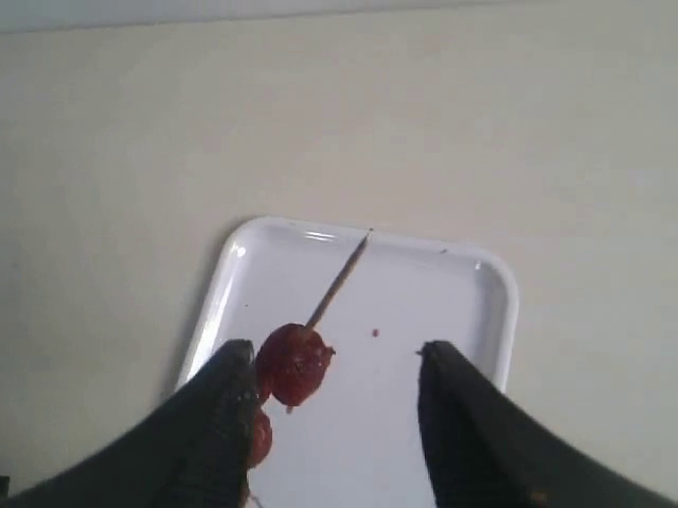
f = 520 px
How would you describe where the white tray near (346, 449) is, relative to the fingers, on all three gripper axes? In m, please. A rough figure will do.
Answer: 0.01 meters to the right, 0.15 meters down and 0.14 meters forward, relative to the hand.
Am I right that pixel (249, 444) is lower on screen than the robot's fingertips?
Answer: Yes.
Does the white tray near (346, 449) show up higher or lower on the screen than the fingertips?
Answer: The white tray near (346, 449) is lower in the image.
